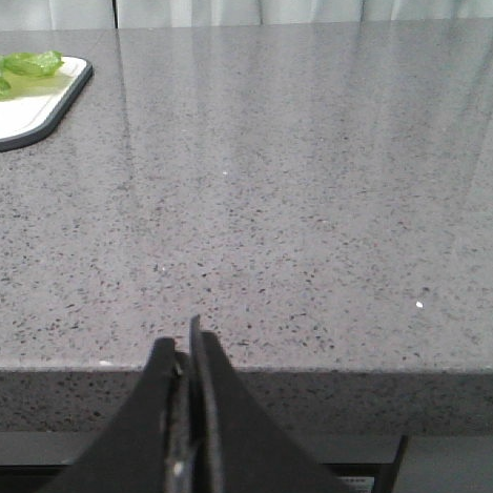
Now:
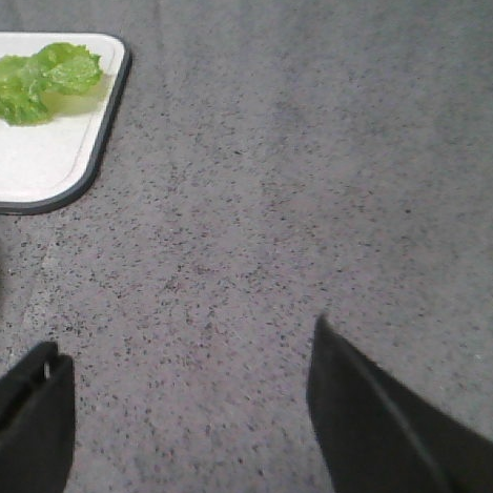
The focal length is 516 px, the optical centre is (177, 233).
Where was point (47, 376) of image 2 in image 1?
on the gripper
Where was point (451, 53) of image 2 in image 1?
[376, 61]
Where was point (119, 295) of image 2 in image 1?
[70, 195]
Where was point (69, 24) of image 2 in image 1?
hidden
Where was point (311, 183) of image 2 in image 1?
[257, 128]
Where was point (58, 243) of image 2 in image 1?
[11, 168]
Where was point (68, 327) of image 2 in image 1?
[16, 215]
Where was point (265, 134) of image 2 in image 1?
[214, 104]
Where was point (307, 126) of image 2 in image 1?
[252, 99]
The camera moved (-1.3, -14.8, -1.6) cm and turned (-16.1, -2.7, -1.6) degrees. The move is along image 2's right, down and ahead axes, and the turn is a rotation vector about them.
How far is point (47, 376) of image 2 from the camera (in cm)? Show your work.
Match in image 1: it moves with the camera, so can't triangulate
Depth: about 9.8 cm
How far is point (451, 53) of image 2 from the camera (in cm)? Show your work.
Match in image 1: (376, 61)
Lens distortion: small
Corrected for the turn = (376, 61) rotated by (16.1, 2.7, 1.6) degrees = (445, -121)
Parallax in y = -121 - 53 = -174 px
Pixels from centre = -121 - 233 = -354 px
Depth = (focal length * move down - pixels from centre * move ahead) / parallax = (516 * (-14.8) - (-354) * (-1.6)) / (-174) = (-7636.8 - 566.4) / (-174) = -8203.2 / (-174) = 47.1 cm
